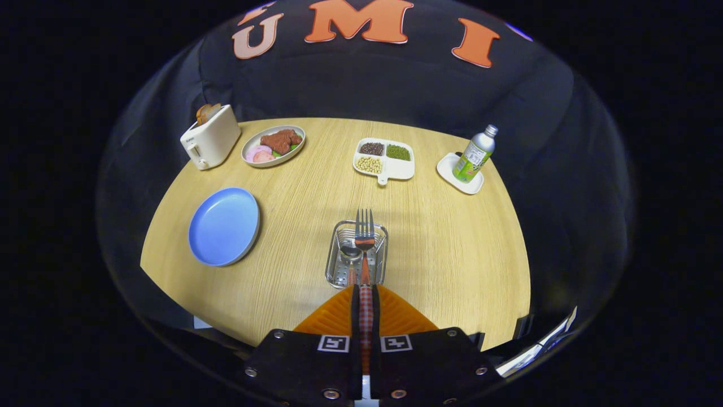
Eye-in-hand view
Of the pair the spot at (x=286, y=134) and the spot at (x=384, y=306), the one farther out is the spot at (x=286, y=134).
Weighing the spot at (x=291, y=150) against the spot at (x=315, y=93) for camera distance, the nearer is the spot at (x=291, y=150).
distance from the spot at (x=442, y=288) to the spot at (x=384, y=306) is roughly 237 mm
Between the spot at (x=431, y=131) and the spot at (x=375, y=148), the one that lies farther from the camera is the spot at (x=431, y=131).
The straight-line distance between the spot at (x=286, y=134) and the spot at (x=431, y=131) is 473 mm.
